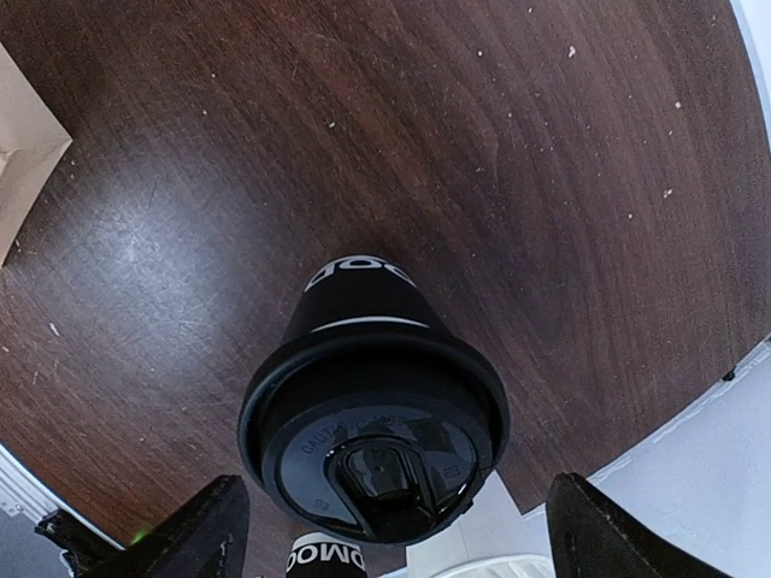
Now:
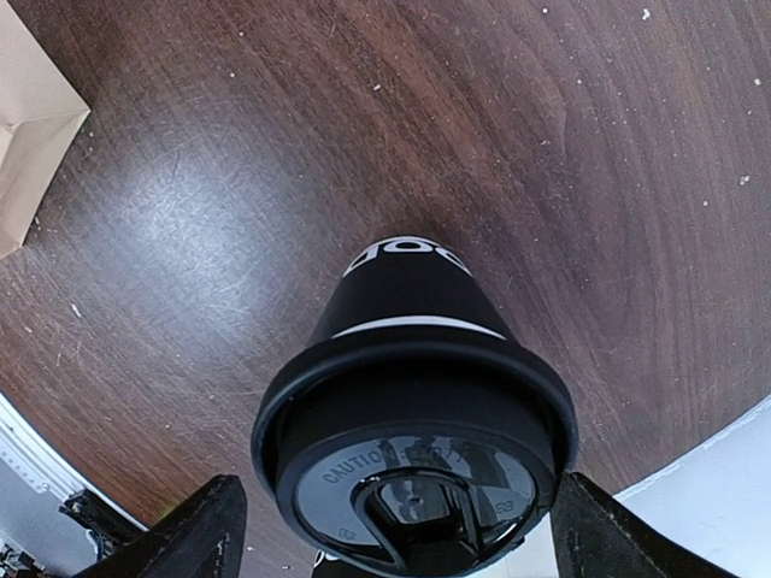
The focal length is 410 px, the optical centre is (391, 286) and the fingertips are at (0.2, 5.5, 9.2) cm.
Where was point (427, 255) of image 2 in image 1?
[377, 271]
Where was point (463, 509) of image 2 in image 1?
[418, 477]
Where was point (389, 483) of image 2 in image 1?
[355, 452]
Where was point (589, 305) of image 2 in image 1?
[526, 311]
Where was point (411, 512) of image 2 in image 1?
[374, 481]
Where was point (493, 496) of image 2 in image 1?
[441, 461]
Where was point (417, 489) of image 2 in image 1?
[377, 457]
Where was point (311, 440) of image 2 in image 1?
[291, 415]
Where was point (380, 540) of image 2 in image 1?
[350, 508]
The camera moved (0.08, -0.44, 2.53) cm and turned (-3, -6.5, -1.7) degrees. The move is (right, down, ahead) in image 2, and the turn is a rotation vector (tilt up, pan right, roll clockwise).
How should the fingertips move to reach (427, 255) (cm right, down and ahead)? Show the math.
Same point in image 1: (377, 271)
Lens distortion: small
With the camera's turn undone = (377, 271) rotated by (3, 6.5, 1.7) degrees = (424, 250)
Shift in y = 250 - 255 = -5 px, too small to triangulate
Estimated depth ≈ 15.4 cm
Right of the camera = (x - centre x) · depth / focal length = (427 - 391) · 15.4 / 410 = 1.4 cm
Down from the camera = (y - centre y) · depth / focal length = (255 - 286) · 15.4 / 410 = -1.2 cm
From the fingertips = (right, down, depth) - fingertips = (1.4, -1.2, 15.4) - (0.2, 5.5, 9.2) = (1.2, -6.7, 6.2) cm
Is that point where the fingertips would close? no
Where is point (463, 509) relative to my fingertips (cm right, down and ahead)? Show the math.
Same point in image 1: (418, 477)
Lens distortion: too large to triangulate
Estimated depth ≈ 8.9 cm
Right of the camera ≈ 1.8 cm
Down from the camera ≈ 5.5 cm
From the fingertips = (right, down, depth) - fingertips = (1.8, 5.5, 8.9) - (0.2, 5.5, 9.2) = (1.6, 0.0, -0.3) cm
Is that point where the fingertips would close? yes
